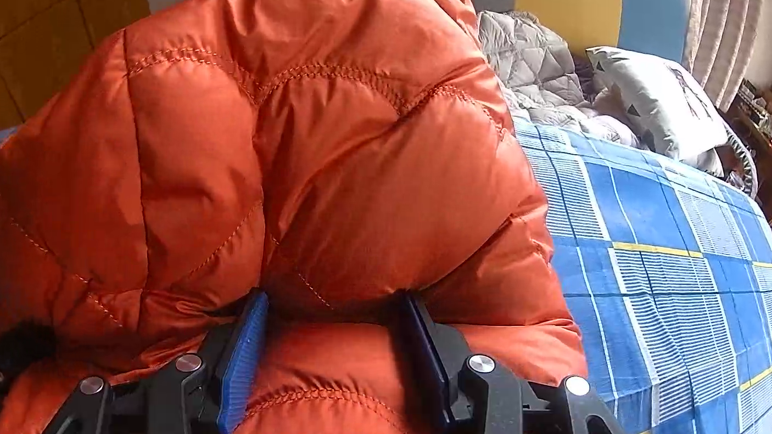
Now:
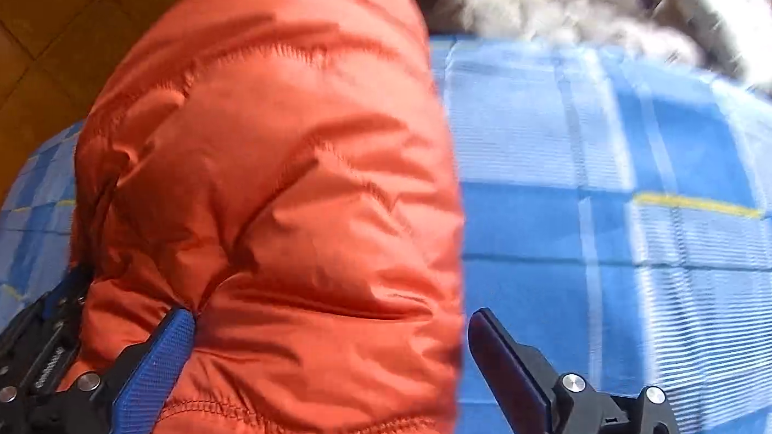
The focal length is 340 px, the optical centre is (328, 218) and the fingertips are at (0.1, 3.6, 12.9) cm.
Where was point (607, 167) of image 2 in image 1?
[590, 222]
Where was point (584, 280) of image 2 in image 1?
[592, 308]
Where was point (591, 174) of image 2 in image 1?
[578, 228]
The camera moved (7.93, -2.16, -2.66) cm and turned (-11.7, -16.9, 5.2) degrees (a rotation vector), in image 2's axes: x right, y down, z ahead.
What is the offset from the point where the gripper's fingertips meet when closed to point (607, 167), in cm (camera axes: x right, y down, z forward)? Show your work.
Same point in image 1: (590, 222)
Lens distortion: too large to triangulate
Depth by eye ≈ 16.7 cm
Right of the camera ≈ 18.6 cm
Down from the camera ≈ -3.4 cm
Offset = (right, down, depth) − fingertips = (18.6, -3.4, 16.7) − (0.1, 3.6, 12.9) = (18.5, -7.0, 3.8) cm
Between the fingers? no
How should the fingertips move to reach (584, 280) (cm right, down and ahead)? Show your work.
Same point in image 1: (592, 308)
Lens distortion: too large to triangulate
Depth by eye ≈ 14.2 cm
Right of the camera ≈ 13.8 cm
Down from the camera ≈ 3.3 cm
Offset = (right, down, depth) − fingertips = (13.8, 3.3, 14.2) − (0.1, 3.6, 12.9) = (13.7, -0.3, 1.3) cm
Between the fingers? no
